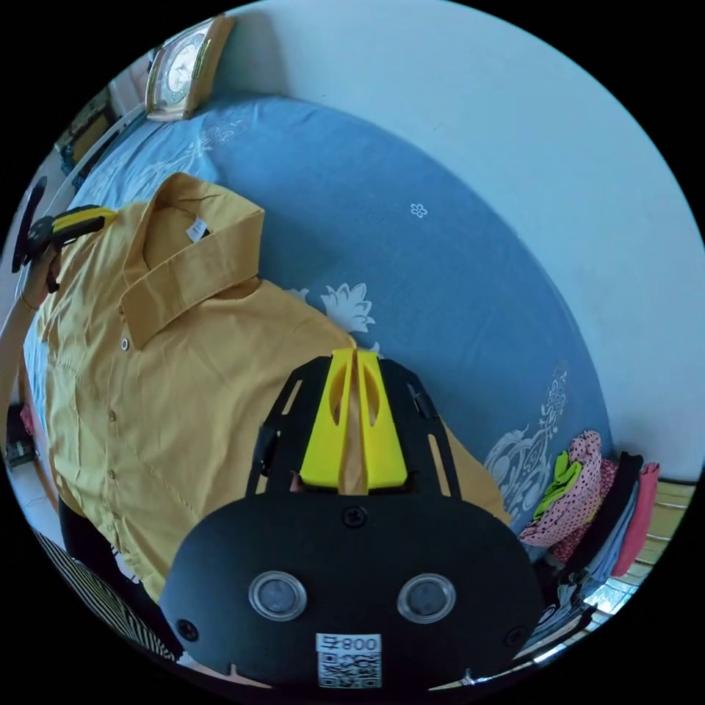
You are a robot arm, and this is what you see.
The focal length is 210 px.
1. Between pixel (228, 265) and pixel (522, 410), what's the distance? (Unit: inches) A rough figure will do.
14 inches.
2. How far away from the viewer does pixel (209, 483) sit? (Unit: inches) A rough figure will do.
6 inches.
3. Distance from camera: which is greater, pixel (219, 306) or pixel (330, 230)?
Pixel (330, 230).
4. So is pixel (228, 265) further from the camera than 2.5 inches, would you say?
Yep.
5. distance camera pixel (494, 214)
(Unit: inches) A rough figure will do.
8 inches.
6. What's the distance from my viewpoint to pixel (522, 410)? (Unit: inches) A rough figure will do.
8 inches.
